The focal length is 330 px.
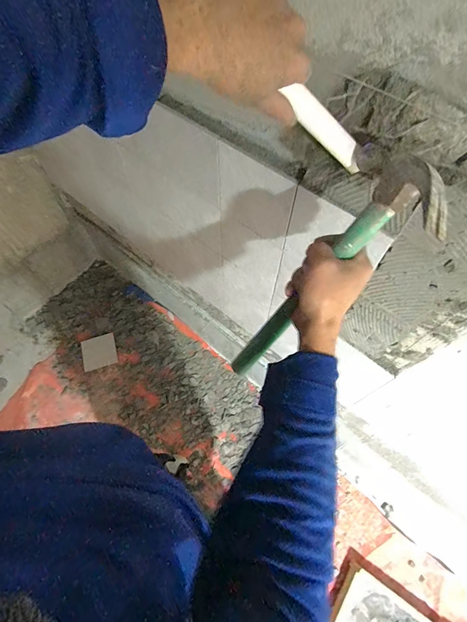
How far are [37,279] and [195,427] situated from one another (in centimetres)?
100.6

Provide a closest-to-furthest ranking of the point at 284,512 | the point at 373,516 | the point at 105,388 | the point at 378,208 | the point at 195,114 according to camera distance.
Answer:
1. the point at 284,512
2. the point at 378,208
3. the point at 195,114
4. the point at 373,516
5. the point at 105,388

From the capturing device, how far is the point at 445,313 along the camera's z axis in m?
0.48

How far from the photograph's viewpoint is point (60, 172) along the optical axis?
1228 mm

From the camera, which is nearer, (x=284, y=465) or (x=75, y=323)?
(x=284, y=465)

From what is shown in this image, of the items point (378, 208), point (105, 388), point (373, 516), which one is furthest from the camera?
point (105, 388)

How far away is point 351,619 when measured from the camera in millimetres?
1076

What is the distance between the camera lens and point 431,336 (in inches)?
21.18

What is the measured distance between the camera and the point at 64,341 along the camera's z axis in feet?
5.12

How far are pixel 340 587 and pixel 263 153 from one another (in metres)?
1.39

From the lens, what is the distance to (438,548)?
118.6 cm

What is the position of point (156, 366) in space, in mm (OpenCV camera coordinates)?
(-345, 253, 1506)

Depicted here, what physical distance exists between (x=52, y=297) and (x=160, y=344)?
2.047 ft

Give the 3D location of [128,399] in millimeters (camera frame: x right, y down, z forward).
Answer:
(-456, 384, 1446)

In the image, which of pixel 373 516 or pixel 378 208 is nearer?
pixel 378 208

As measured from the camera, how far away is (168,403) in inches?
56.51

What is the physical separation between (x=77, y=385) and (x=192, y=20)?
1503mm

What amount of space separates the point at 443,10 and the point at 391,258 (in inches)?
10.27

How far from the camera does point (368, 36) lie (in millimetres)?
316

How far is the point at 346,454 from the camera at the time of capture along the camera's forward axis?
130.9 cm

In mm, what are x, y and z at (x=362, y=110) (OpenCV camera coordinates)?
(141, -219, 364)

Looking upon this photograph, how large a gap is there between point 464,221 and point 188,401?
49.91 inches
